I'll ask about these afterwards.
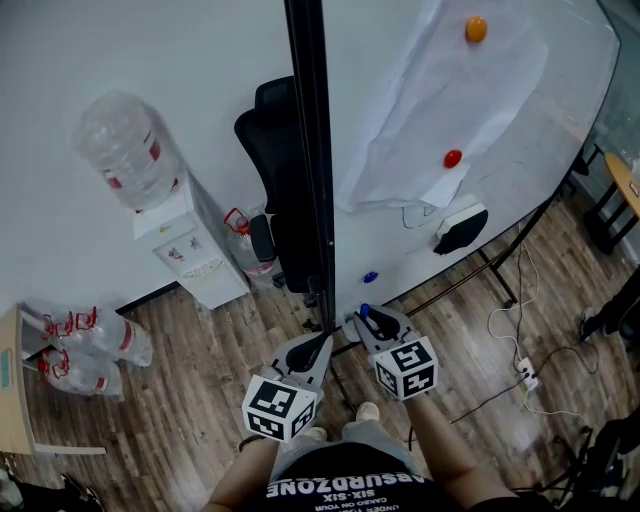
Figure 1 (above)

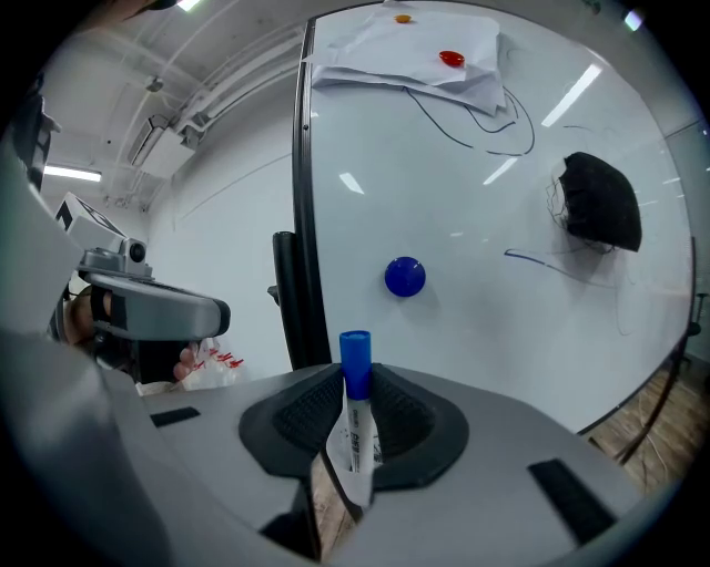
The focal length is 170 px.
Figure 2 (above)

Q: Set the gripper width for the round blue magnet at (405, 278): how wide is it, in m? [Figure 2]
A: 0.030m
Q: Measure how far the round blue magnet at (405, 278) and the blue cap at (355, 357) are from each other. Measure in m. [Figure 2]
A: 0.064m
